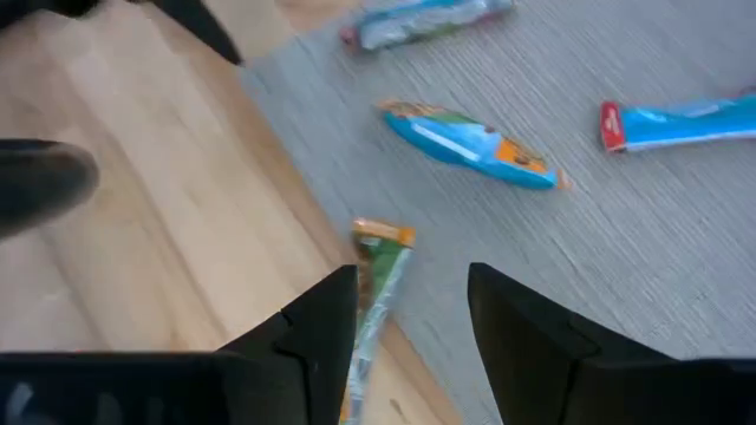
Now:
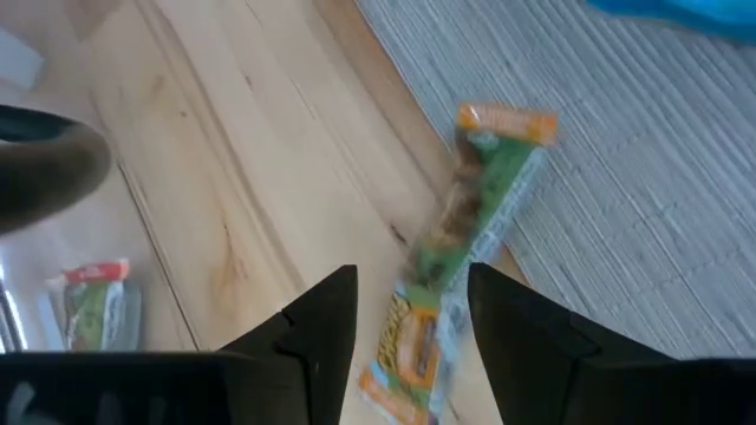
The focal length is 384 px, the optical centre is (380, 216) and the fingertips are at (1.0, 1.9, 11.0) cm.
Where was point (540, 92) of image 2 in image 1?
[407, 214]
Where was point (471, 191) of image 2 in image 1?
[366, 277]
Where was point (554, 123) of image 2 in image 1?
[414, 234]
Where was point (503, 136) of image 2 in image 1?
[382, 240]
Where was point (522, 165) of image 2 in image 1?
[396, 260]
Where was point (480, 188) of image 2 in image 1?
[371, 275]
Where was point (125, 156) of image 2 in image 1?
[68, 259]
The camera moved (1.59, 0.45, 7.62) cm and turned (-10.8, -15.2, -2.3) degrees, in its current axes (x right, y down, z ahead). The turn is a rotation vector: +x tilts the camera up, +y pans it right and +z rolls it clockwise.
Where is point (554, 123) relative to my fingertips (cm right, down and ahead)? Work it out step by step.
Same point in image 1: (414, 234)
Lens distortion: small
Without the rotation = (414, 234) rotated by (10.8, 15.2, 2.3) degrees = (524, 163)
Disparity in y = 163 - 123 = 40 px
Pixels from centre = 163 - 216 = -53 px
Depth = (focal length * move down - pixels from centre * move ahead) / disparity = (384 * 0.45 - (-53) * 7.62) / 40 = (172.8 - (-403.86)) / 40 = 576.66 / 40 = 14.4 cm
Right of the camera = (x - centre x) * depth / focal length = (554 - 380) * 14.4 / 384 = 6.5 cm
Down from the camera = (y - centre y) * depth / focal length = (123 - 216) * 14.4 / 384 = -3.5 cm
From the fingertips = (right, down, depth) - fingertips = (6.5, -3.5, 14.4) - (1.0, 1.9, 11.0) = (5.5, -5.4, 3.4) cm
Between the fingers? no
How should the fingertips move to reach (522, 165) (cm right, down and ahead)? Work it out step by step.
Same point in image 1: (396, 260)
Lens distortion: small
Without the rotation = (396, 260) rotated by (10.8, 15.2, 2.3) degrees = (501, 190)
Disparity in y = 190 - 165 = 25 px
Pixels from centre = 190 - 216 = -26 px
Depth = (focal length * move down - pixels from centre * move ahead) / disparity = (384 * 0.45 - (-26) * 7.62) / 25 = (172.8 - (-198.12)) / 25 = 370.92 / 25 = 14.8 cm
Right of the camera = (x - centre x) * depth / focal length = (522 - 380) * 14.8 / 384 = 5.5 cm
Down from the camera = (y - centre y) * depth / focal length = (165 - 216) * 14.8 / 384 = -2.0 cm
From the fingertips = (right, down, depth) - fingertips = (5.5, -2.0, 14.8) - (1.0, 1.9, 11.0) = (4.5, -3.9, 3.8) cm
Between the fingers? no
